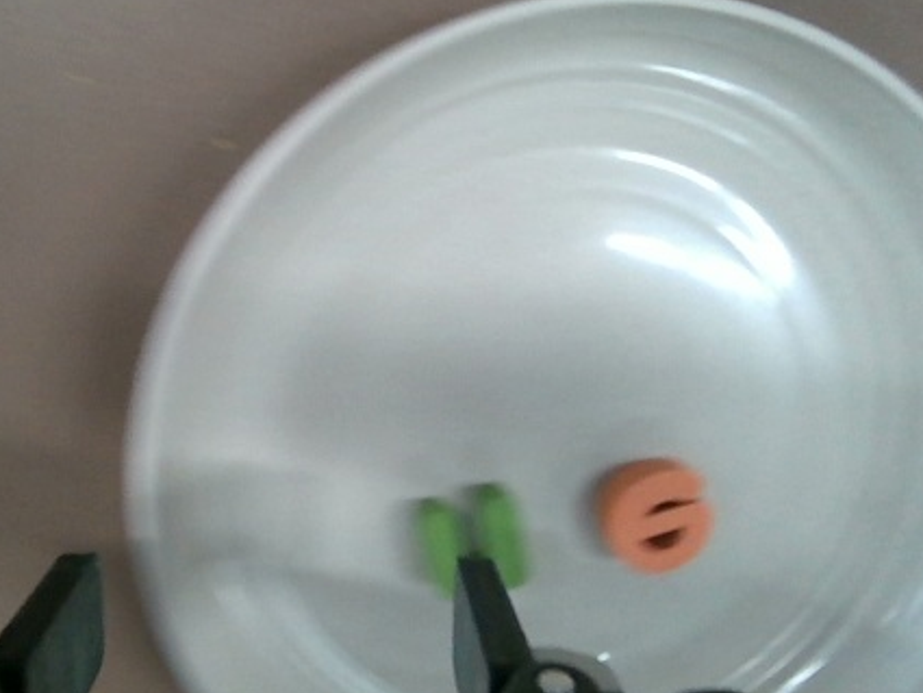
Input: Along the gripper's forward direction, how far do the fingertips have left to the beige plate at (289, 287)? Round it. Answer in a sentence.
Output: The approach-axis offset between the TCP and the beige plate at (289, 287) is 0.02 meters.
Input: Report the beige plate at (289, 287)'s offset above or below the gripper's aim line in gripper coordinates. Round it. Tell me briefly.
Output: It's 0.06 meters up in the gripper's frame.
